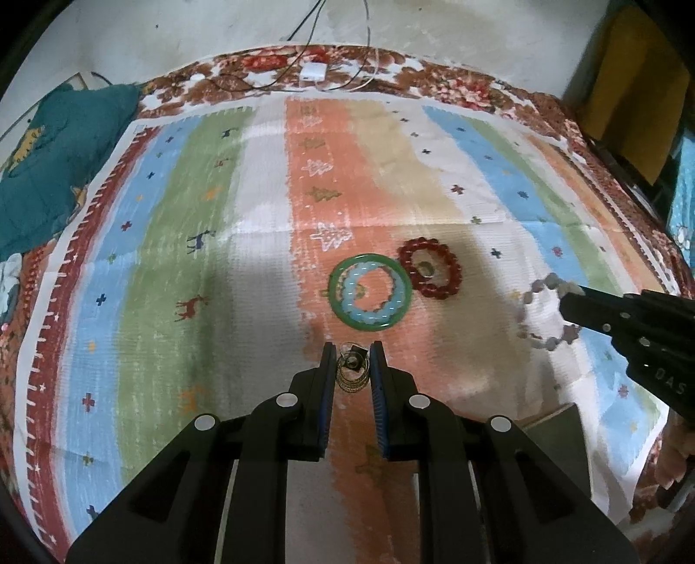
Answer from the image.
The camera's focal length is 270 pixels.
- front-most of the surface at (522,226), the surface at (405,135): The surface at (522,226)
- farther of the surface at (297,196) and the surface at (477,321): The surface at (297,196)
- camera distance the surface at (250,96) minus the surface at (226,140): 11.1 centimetres
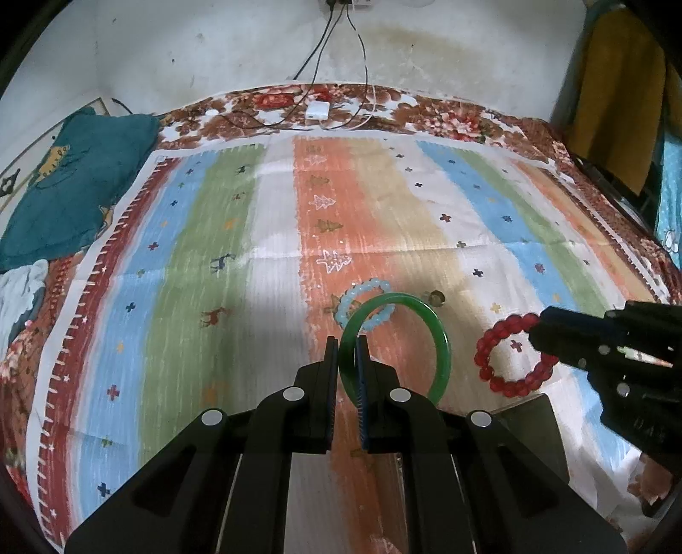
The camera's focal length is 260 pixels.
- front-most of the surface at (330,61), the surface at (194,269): The surface at (194,269)
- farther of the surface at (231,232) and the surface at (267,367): The surface at (231,232)
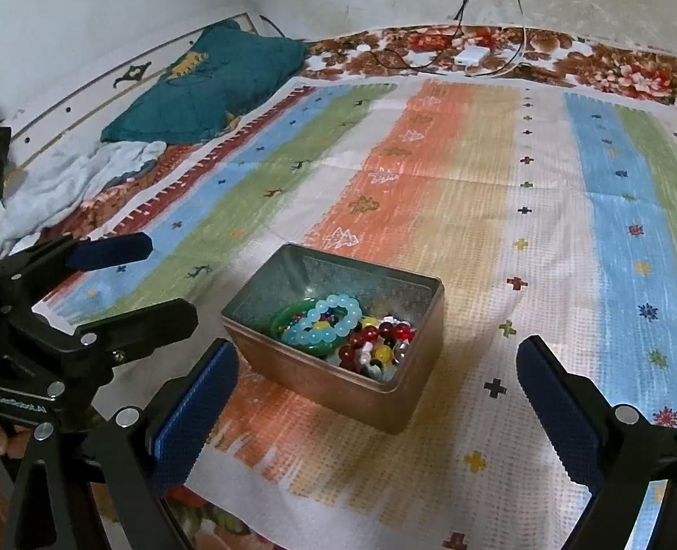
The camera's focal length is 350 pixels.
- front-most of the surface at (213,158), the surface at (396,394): The surface at (396,394)
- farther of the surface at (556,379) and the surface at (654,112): The surface at (654,112)
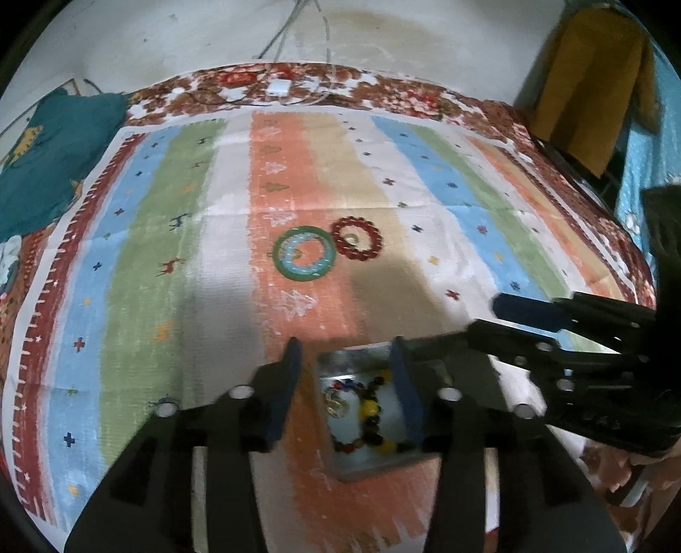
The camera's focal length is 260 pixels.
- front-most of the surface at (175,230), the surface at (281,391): The surface at (281,391)
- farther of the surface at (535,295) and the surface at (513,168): The surface at (513,168)
